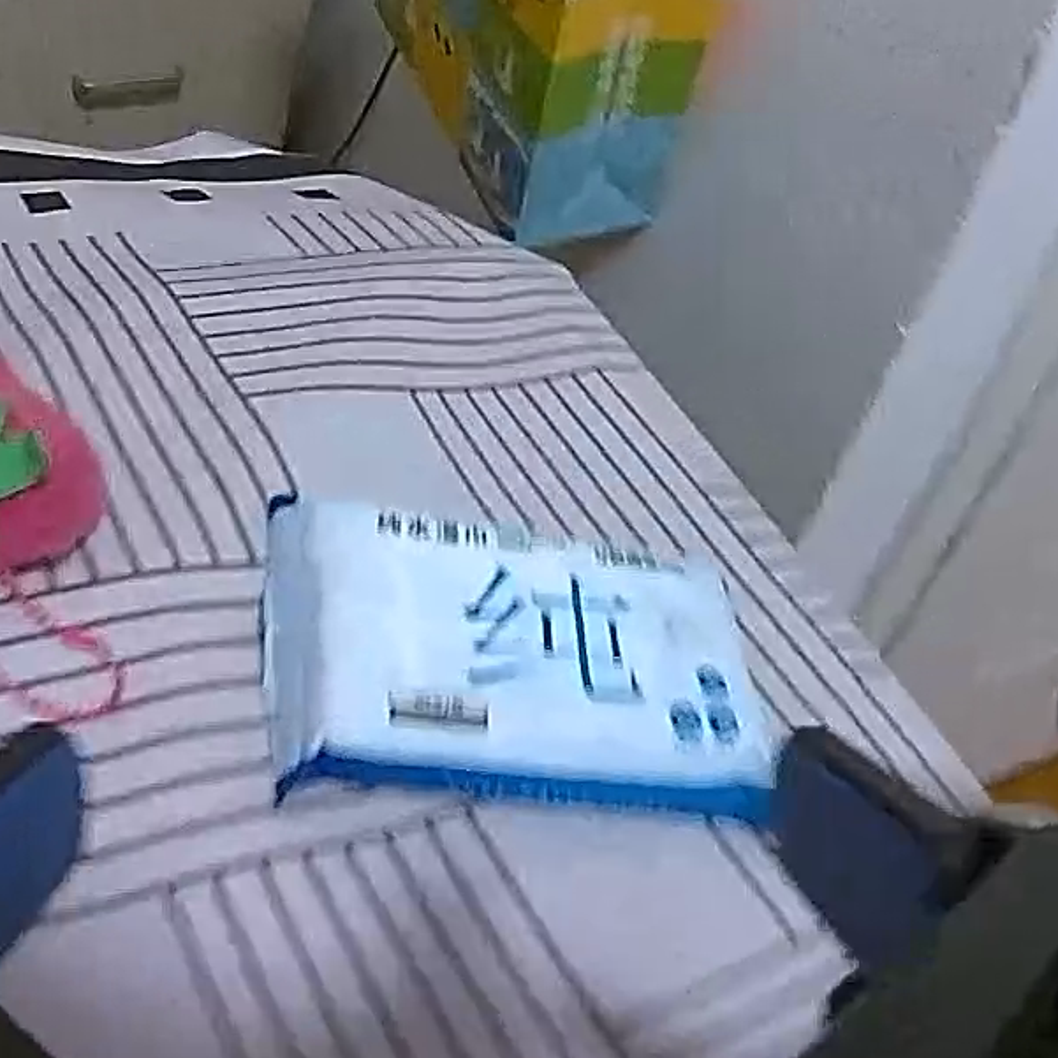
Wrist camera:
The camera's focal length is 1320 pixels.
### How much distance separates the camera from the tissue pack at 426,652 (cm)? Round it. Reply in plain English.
Measured from the camera, the tissue pack at 426,652 is 29 cm away.

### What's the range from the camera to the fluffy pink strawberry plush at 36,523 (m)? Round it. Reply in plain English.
From the lens, the fluffy pink strawberry plush at 36,523 is about 0.29 m away.

